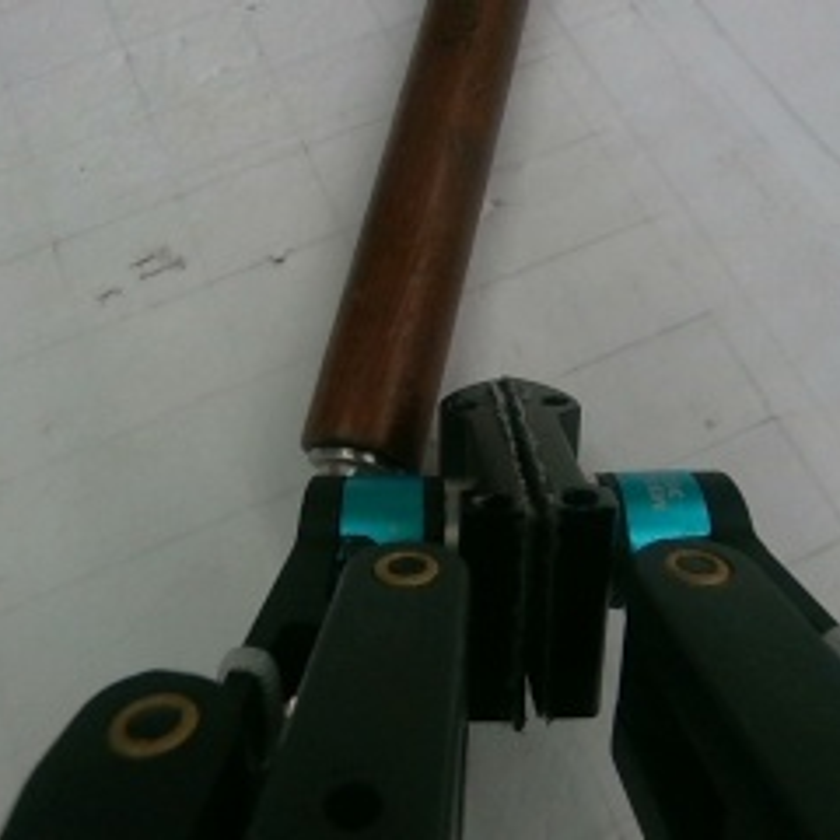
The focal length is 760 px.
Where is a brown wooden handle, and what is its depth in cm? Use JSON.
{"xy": [376, 397], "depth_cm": 9.5}
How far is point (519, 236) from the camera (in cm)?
12.7
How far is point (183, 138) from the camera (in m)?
0.138
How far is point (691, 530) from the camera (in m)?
0.074
